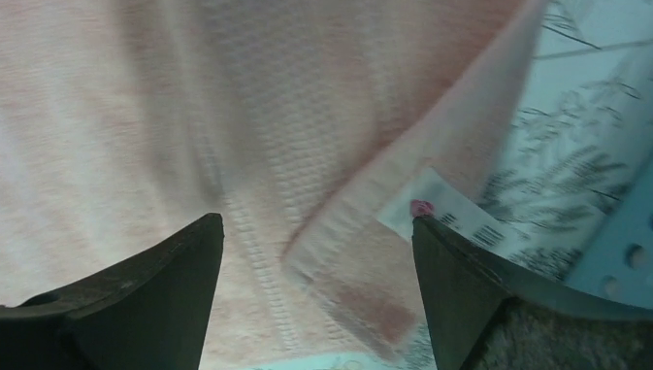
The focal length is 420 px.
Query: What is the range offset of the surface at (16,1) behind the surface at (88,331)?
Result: 6.8 centimetres
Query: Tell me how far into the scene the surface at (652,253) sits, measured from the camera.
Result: 14.3 centimetres
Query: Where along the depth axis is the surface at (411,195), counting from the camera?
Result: 16.0 centimetres
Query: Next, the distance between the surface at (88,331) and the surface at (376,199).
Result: 11.4 centimetres
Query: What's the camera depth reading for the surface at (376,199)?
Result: 16.3 centimetres
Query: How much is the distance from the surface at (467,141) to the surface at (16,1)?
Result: 15.8 centimetres
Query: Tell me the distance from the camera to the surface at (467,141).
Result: 15.0 centimetres
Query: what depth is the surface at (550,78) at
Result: 13.8 centimetres
